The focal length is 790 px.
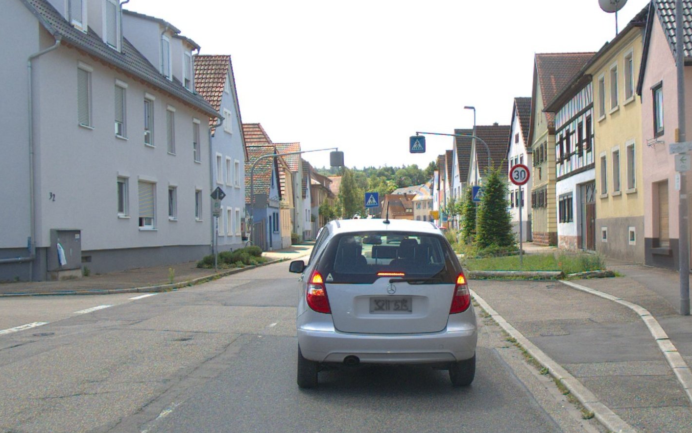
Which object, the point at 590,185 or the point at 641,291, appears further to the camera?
the point at 590,185

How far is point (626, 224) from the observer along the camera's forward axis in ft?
87.6

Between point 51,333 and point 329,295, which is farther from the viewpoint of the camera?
point 51,333

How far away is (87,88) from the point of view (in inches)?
989

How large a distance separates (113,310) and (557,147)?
30.5 meters

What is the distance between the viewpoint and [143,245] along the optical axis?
2903 cm

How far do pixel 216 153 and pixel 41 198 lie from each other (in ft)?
59.3

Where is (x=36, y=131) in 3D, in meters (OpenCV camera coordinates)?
(-8.41, -2.20, 22.14)

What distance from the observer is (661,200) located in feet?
73.7

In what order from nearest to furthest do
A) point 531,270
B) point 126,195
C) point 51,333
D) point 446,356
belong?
point 446,356 < point 51,333 < point 531,270 < point 126,195

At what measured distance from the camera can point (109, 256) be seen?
2652cm

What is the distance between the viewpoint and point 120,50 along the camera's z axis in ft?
92.7

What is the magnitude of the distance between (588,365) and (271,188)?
47.2 m

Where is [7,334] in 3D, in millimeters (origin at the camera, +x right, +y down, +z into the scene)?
(-5089, 1696, 12182)

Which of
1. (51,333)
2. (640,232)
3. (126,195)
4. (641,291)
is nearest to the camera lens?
(51,333)

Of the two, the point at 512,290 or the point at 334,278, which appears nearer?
the point at 334,278

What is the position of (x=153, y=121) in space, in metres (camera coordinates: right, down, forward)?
(-7.28, -3.42, 30.55)

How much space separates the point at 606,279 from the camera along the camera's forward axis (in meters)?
18.8

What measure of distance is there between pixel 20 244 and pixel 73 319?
9366mm

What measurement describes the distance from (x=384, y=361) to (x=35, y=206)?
17285mm

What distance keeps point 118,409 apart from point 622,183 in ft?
77.8

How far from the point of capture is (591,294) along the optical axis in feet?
52.6

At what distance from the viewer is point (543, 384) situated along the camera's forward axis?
7.82 meters
